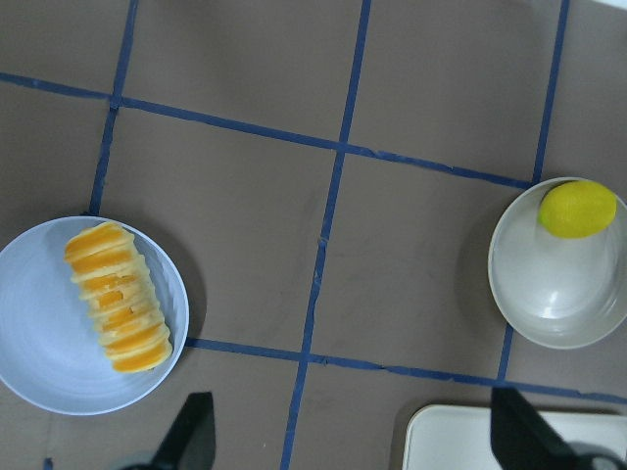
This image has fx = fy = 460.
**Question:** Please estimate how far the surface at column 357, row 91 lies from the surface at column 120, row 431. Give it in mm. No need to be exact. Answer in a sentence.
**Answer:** The surface at column 357, row 91 and the surface at column 120, row 431 are 449 mm apart.

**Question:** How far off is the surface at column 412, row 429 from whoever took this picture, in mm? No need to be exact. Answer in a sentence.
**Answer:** Along the camera's viewing axis, the surface at column 412, row 429 is 526 mm out.

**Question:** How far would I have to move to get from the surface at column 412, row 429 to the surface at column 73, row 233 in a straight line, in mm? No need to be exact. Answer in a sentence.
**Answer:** The segment joining the surface at column 412, row 429 and the surface at column 73, row 233 has a length of 427 mm.

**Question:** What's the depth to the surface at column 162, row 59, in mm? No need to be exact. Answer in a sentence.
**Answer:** Seen from the camera, the surface at column 162, row 59 lies at a depth of 477 mm.

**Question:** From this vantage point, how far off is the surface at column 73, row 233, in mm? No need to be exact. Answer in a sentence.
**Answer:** The surface at column 73, row 233 sits 458 mm from the camera.

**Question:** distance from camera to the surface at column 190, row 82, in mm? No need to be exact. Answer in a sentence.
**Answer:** Seen from the camera, the surface at column 190, row 82 lies at a depth of 481 mm.

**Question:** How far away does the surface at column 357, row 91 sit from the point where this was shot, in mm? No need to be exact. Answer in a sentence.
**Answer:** The image puts the surface at column 357, row 91 at a depth of 507 mm.

